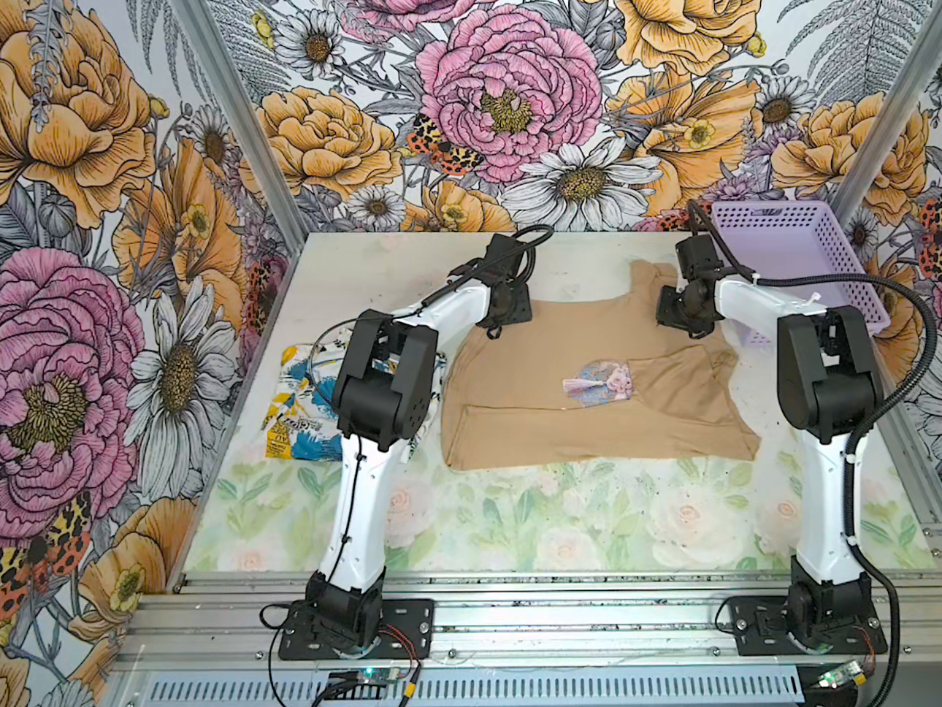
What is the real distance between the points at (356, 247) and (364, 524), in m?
0.724
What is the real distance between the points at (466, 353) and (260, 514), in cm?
41.1
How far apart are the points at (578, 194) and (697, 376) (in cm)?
45.6
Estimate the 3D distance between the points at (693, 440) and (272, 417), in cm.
71.2
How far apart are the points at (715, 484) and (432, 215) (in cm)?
79.3
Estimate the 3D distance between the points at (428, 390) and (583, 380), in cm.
44.2
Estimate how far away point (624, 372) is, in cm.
101.6
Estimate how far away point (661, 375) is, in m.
1.004
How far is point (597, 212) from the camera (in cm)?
123.5
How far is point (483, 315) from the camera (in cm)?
78.7
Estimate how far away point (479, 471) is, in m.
0.899
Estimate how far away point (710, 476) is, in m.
0.897
